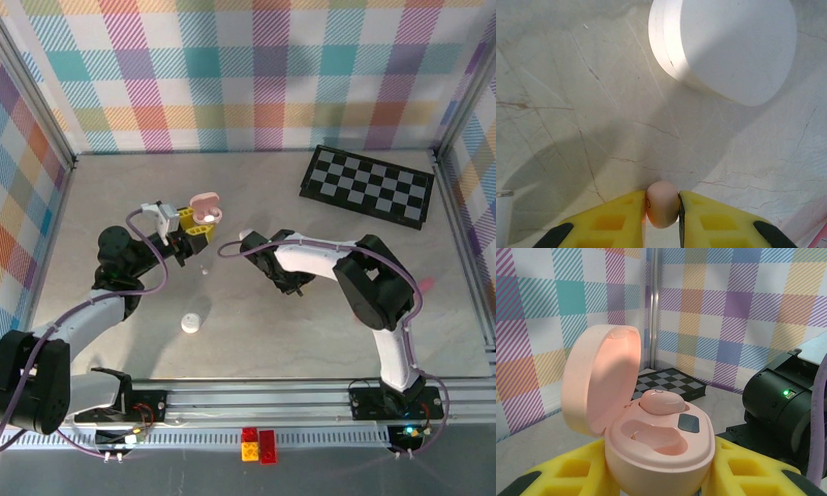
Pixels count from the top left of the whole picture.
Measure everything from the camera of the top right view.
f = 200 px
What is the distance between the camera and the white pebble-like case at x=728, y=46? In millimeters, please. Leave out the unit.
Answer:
61
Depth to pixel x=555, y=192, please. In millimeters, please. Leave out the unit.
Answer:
73
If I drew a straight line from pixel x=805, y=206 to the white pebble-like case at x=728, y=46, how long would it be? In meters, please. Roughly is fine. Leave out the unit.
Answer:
0.23
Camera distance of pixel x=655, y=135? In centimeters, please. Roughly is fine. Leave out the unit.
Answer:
9
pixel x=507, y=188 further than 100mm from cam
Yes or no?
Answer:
No.
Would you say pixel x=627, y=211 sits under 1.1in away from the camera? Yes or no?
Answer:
No.
